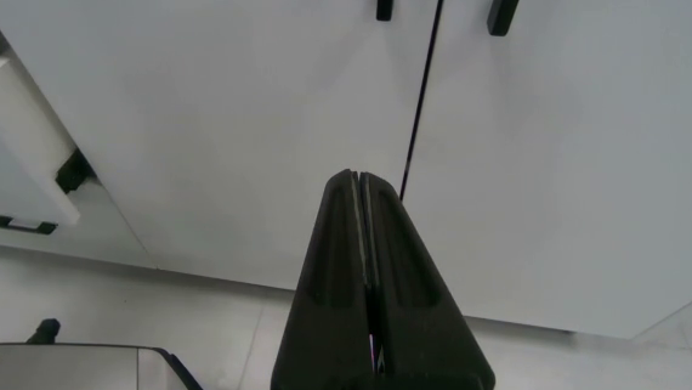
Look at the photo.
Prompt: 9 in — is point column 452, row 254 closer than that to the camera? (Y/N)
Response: N

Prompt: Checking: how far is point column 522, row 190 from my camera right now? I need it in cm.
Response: 40.0 cm

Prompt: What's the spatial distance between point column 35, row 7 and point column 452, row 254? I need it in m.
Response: 0.490 m

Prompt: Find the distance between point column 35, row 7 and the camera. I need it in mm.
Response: 303 mm

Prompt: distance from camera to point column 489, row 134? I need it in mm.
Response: 351 mm

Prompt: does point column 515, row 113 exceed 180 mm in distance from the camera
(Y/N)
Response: Y

